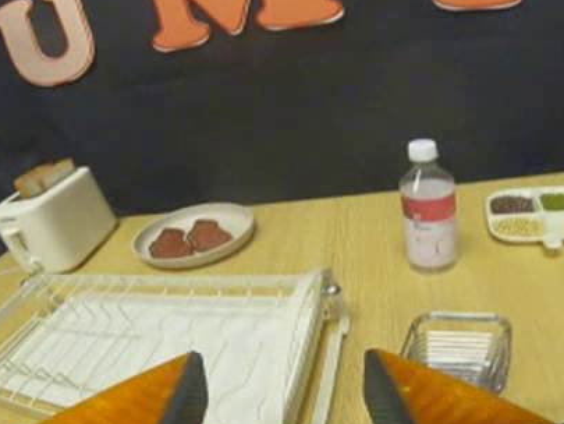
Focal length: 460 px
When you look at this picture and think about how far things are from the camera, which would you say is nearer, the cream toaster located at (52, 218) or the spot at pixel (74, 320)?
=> The spot at pixel (74, 320)
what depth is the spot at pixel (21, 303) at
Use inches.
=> 21.3 inches
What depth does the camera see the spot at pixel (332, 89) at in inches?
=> 29.7 inches
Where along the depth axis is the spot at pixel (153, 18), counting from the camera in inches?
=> 29.5 inches
